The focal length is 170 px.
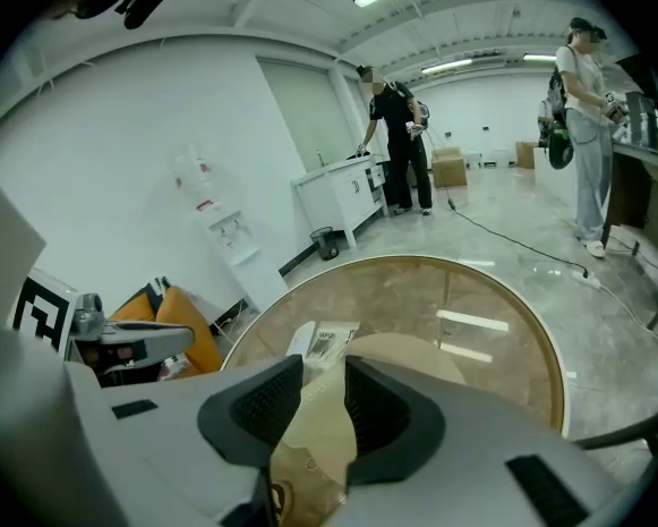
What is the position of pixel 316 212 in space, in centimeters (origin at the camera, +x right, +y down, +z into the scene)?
(-12.8, -53.0, 174.7)

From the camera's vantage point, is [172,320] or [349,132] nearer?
[172,320]

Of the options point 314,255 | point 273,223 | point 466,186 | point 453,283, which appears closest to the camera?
point 453,283

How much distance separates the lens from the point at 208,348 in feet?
2.377

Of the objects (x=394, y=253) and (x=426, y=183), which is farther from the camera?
(x=426, y=183)

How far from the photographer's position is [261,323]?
0.424 metres

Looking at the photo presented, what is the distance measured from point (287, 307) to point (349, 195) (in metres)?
1.436

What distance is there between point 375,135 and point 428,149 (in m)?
2.354

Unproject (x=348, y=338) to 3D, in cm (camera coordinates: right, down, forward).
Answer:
(3.0, 11.5, 25.0)

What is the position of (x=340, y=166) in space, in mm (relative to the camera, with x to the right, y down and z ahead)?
(106, -889, 1457)

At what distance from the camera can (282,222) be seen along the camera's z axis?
1.658 m

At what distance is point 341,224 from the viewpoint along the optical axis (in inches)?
64.87

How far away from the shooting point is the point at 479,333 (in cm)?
27.6

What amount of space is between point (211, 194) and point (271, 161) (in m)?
0.789

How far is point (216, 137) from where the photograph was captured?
1102 millimetres

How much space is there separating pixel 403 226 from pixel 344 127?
2.133 metres

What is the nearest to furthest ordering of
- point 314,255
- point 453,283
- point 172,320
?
point 453,283
point 172,320
point 314,255

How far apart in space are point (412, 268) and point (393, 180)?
6.232 ft

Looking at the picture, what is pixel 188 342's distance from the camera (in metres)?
0.150

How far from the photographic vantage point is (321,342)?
261 mm

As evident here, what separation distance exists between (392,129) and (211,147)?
1.788 meters

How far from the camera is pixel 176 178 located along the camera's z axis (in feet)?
2.746

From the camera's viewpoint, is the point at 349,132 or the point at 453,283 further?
the point at 349,132
